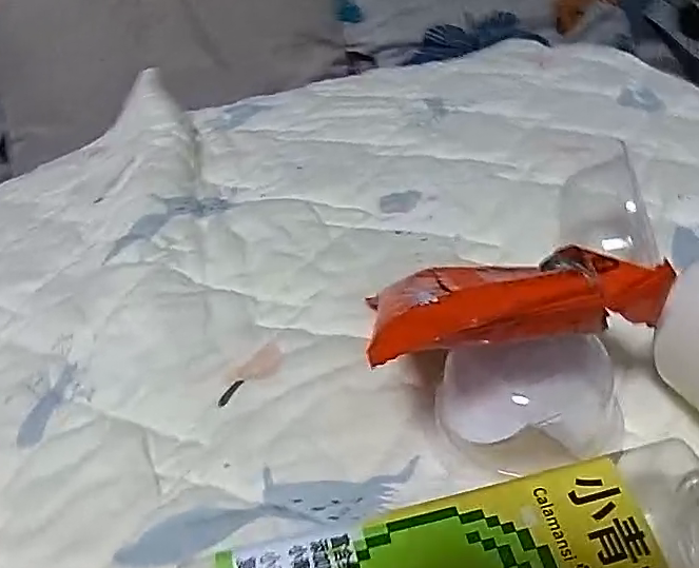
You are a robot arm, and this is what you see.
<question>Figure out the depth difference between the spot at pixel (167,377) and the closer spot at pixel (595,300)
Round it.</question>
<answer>8 centimeters.</answer>
